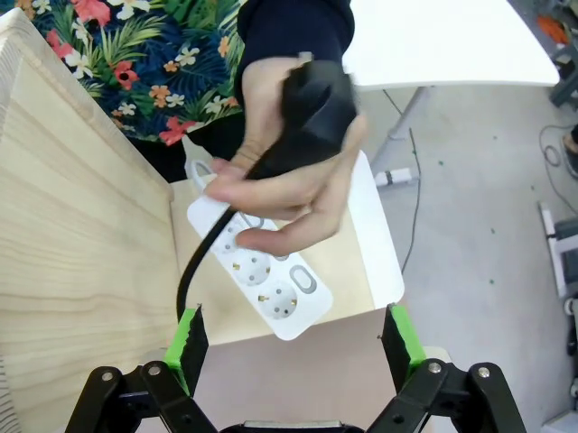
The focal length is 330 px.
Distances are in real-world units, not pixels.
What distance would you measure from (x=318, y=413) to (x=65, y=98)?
0.421 metres

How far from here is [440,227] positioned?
4.440 feet

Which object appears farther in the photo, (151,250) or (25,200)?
(151,250)

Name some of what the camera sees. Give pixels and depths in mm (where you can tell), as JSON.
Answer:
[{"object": "power strip", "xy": [261, 267], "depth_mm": 325}, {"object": "plug", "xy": [312, 104]}]

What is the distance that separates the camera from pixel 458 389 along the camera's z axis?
0.271ft

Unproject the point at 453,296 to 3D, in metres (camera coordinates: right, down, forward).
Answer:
(0.721, 0.313, 1.283)

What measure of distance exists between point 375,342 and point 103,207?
1.136ft

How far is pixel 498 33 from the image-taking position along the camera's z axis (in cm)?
55.8

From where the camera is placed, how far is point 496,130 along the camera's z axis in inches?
58.57

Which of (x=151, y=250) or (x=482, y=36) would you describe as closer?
(x=151, y=250)

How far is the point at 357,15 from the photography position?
54.0 cm

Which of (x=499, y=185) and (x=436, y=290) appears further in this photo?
(x=499, y=185)

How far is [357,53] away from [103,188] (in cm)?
48.5

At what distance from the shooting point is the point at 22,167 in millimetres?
114

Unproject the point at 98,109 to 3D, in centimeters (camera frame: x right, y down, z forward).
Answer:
(-13.7, -8.3, 19.8)

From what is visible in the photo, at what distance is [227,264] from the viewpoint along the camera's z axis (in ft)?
1.069

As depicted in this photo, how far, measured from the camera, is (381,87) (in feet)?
1.663

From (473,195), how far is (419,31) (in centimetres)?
108.6
